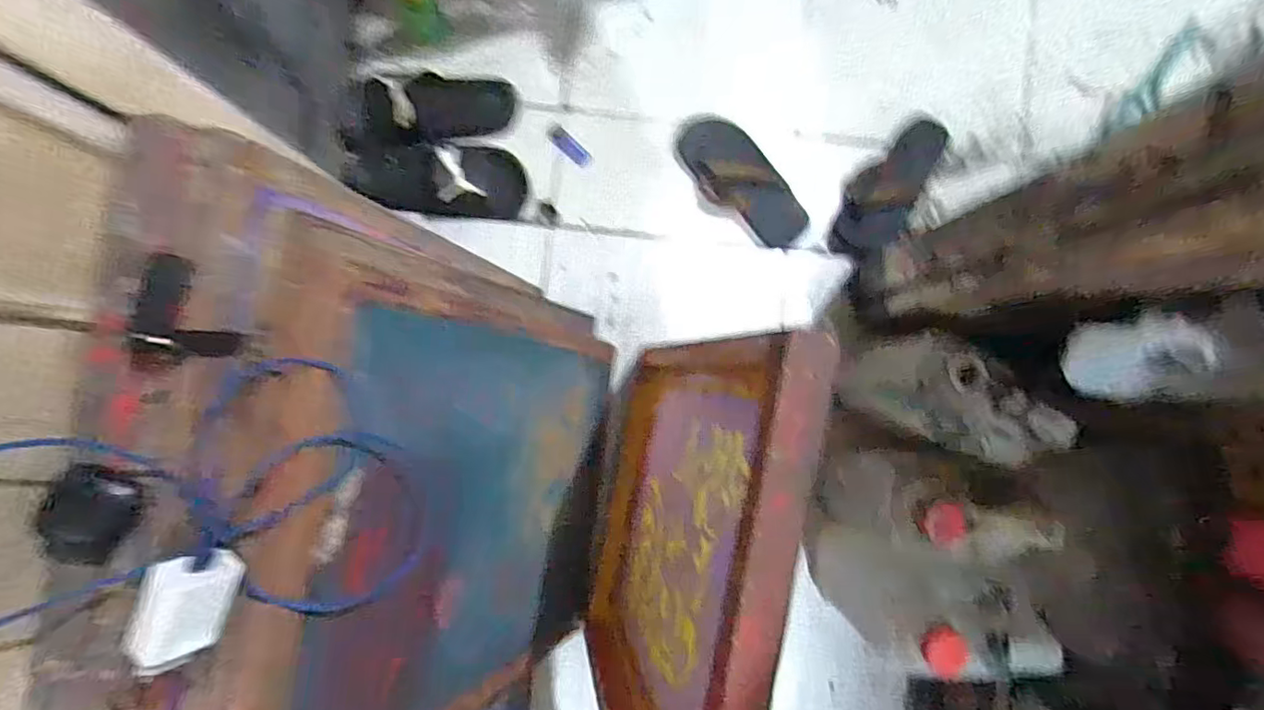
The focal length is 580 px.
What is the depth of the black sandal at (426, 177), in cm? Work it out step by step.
Edges: (342, 176), (530, 184)
Actual span ≈ 30.6 cm
Apparent span = √((530 − 342)² + (184 − 176)²) = 188 px
Distance from the camera = focal length × actual span / apparent span = 580 × 30.6 / 188 = 94.4 cm
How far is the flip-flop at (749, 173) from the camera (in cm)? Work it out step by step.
Edges: (688, 119), (790, 247)
Actual span ≈ 27.6 cm
Apparent span = √((790 − 688)² + (247 − 119)²) = 164 px
Distance from the camera = focal length × actual span / apparent span = 580 × 27.6 / 164 = 97.6 cm
